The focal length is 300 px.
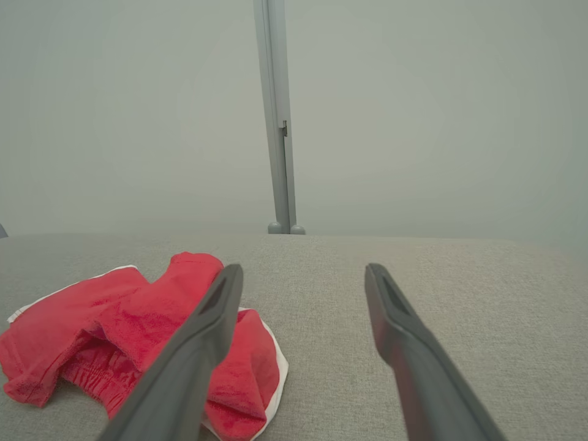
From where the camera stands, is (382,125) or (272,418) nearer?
(272,418)

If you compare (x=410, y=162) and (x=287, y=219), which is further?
(x=287, y=219)

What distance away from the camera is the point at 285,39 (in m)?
0.646

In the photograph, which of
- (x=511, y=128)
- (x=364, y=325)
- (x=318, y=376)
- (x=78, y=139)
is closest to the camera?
(x=318, y=376)

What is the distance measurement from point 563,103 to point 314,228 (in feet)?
1.936

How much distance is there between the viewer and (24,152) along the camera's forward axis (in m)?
0.881

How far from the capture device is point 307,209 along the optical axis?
0.802m

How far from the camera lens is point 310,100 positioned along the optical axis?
0.686 meters

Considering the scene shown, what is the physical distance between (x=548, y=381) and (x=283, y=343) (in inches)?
8.85

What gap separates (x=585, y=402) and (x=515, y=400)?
5.5cm

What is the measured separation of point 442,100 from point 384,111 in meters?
0.116

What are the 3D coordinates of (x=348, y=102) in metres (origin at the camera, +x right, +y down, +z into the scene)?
(0.118, -0.254, 0.673)

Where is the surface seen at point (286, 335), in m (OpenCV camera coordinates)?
(-0.007, 0.111, 0.284)

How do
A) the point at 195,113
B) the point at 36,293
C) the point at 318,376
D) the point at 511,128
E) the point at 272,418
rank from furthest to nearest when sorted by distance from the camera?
the point at 195,113 > the point at 511,128 > the point at 36,293 > the point at 318,376 > the point at 272,418

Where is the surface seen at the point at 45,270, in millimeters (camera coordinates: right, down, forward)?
(-363, 73, 433)

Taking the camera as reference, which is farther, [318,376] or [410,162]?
[410,162]

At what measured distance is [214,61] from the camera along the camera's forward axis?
698 millimetres

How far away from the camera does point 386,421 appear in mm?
207

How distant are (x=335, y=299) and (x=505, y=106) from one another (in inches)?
22.77

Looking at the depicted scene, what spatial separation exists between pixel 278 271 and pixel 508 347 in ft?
0.839

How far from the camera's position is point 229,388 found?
172 mm

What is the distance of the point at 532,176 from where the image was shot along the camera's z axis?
26.19 inches

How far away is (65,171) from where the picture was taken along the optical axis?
0.887 meters
